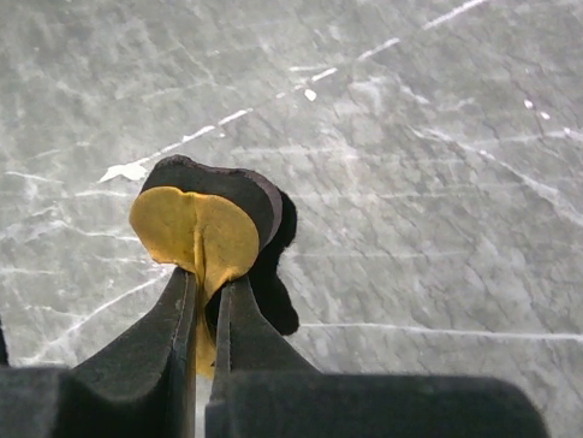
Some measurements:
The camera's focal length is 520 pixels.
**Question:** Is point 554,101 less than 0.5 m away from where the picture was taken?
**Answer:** yep

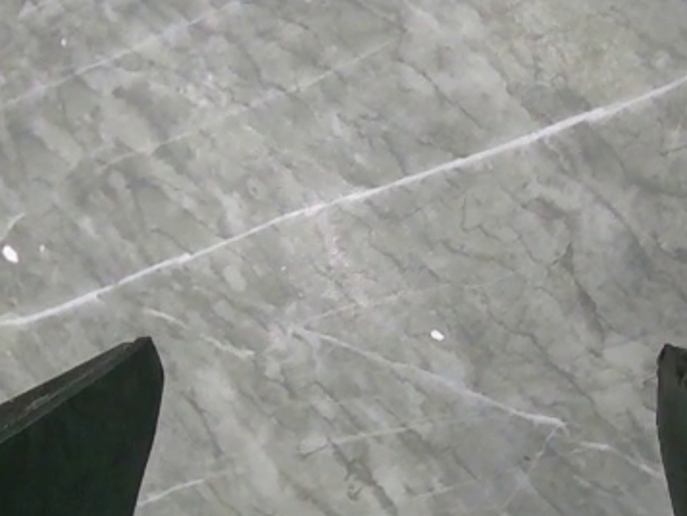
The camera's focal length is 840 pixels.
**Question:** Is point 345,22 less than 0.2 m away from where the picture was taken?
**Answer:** nope

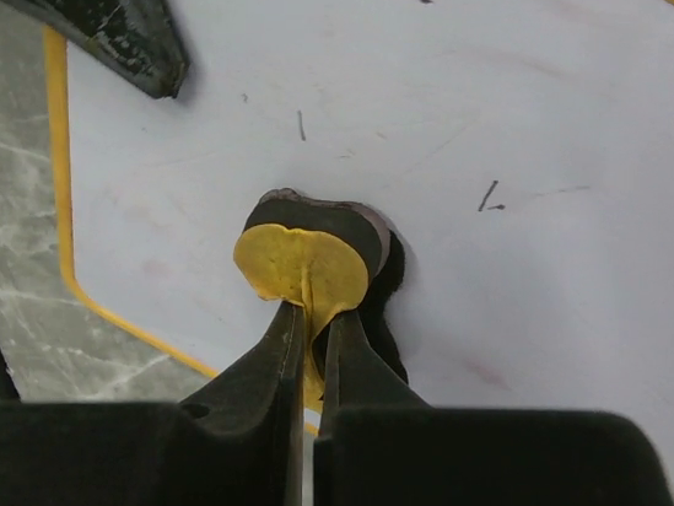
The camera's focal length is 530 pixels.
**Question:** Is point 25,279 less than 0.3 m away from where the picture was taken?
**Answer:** yep

